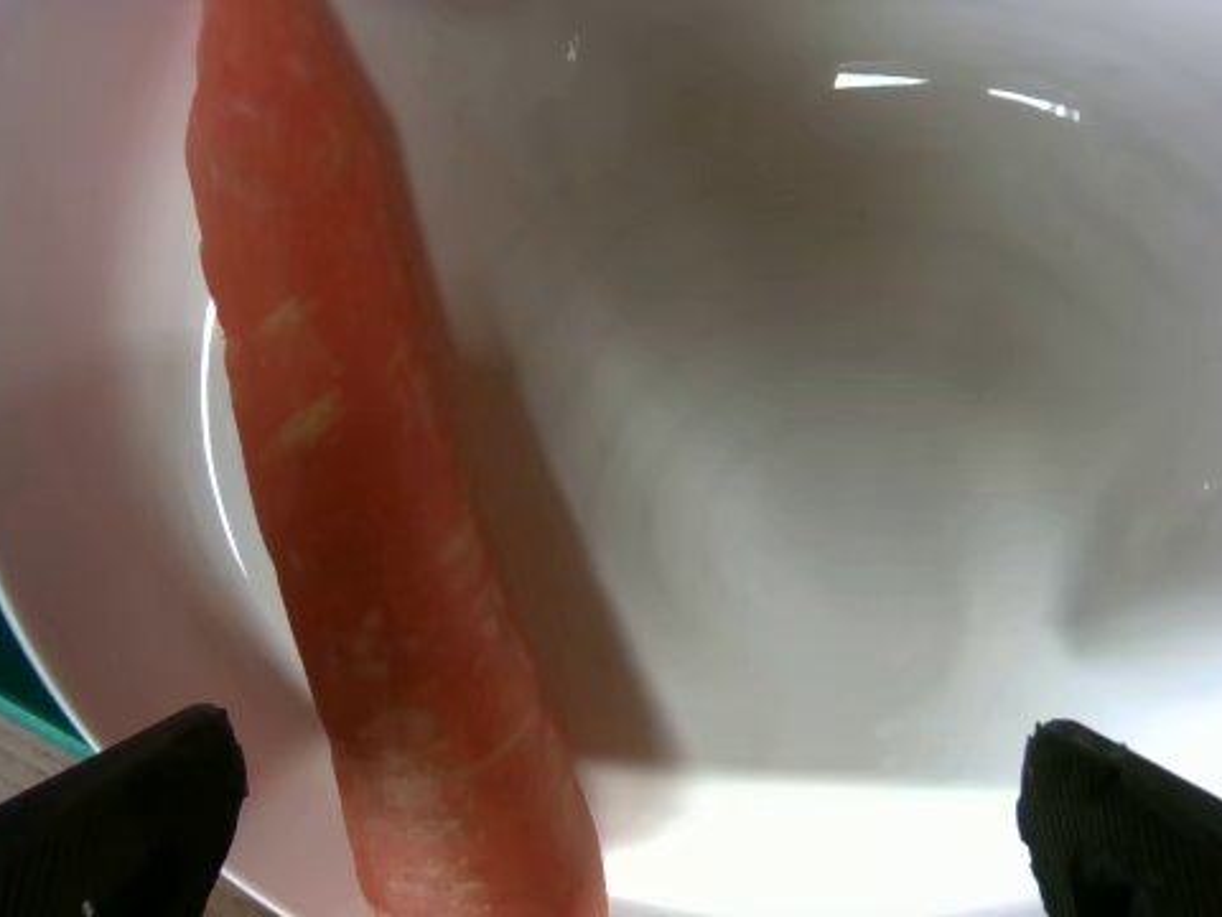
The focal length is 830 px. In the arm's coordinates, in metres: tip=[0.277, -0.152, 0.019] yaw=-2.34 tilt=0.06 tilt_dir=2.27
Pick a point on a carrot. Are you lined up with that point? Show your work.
Carrot: at (464, 803)
Where the gripper would land: (628, 632)
Offset right in the picture ≈ -0.018 m
Offset up in the picture ≈ -0.005 m
Picture right, in the arm's axes = (cos(yaw), sin(yaw)) = (cos(-2.34), sin(-2.34)) = (-0.696, -0.718)
Picture up, in the arm's axes = (-sin(yaw), cos(yaw)) = (0.718, -0.696)
Move = offset right * picture right + offset up * picture up = -0.018 * (-0.696, -0.718) + (-0.005) * (0.718, -0.696) = (0.009, 0.016) m
Goal = tip + move = (0.277, -0.152) + (0.009, 0.016) = (0.286, -0.136) m
Length of the move = sqrt(0.009^2 + 0.016^2) = 0.018 m
Lined up (within 0.02 m)? 0.018 < 0.02, so yes
